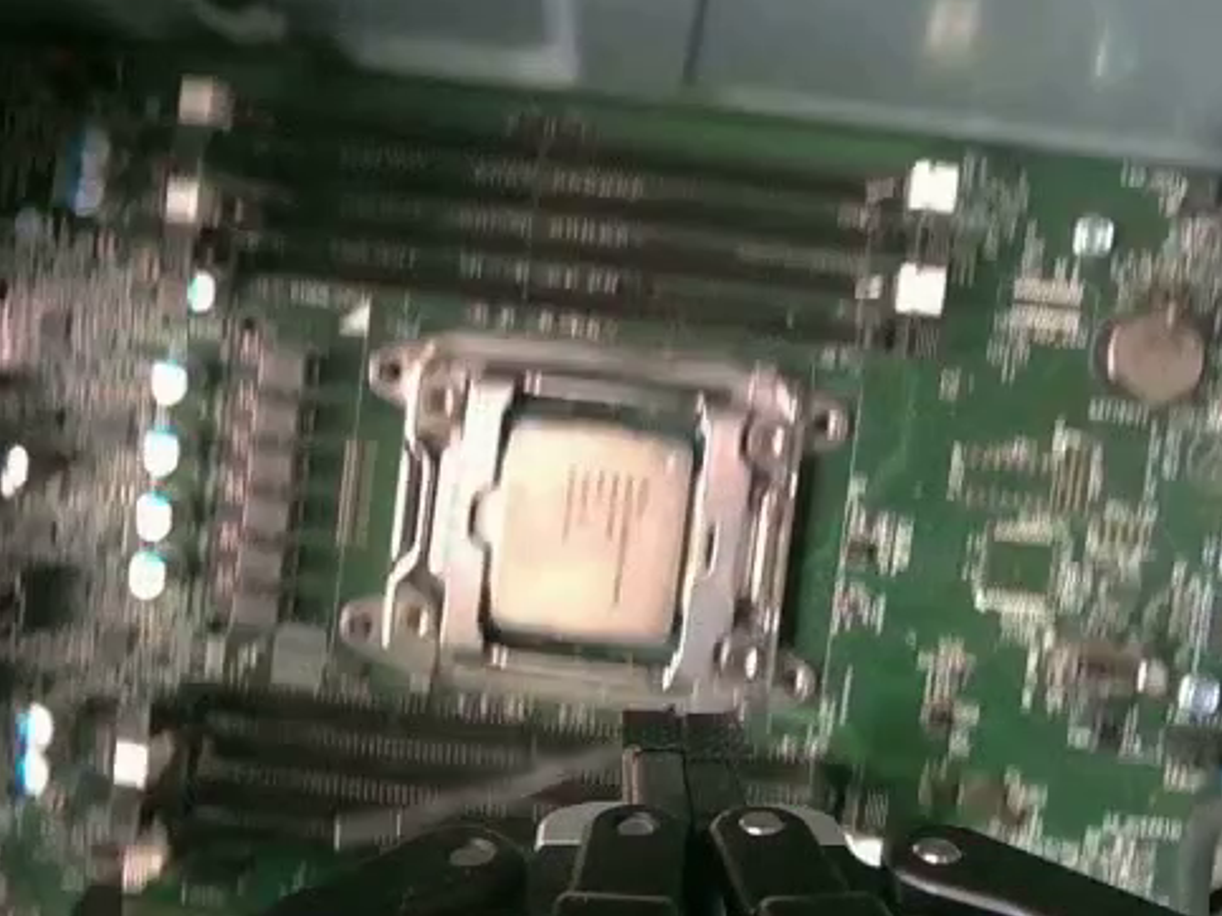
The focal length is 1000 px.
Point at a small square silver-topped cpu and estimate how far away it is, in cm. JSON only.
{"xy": [590, 499], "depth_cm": 21.0}
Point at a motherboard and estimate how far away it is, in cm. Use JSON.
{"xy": [433, 428], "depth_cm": 21.4}
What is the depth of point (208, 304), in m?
0.212
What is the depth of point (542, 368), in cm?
21.5
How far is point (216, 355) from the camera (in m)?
0.219
